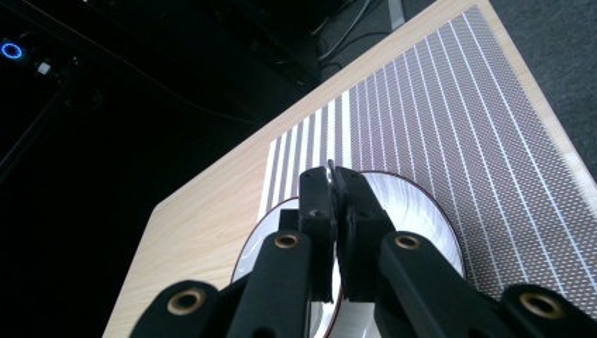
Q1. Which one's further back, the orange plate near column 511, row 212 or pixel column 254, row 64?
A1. Not in frame

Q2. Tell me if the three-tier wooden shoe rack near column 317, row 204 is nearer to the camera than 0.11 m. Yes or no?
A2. Can't see any three-tier wooden shoe rack

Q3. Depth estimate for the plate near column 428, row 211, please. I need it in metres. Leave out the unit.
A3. 0.200

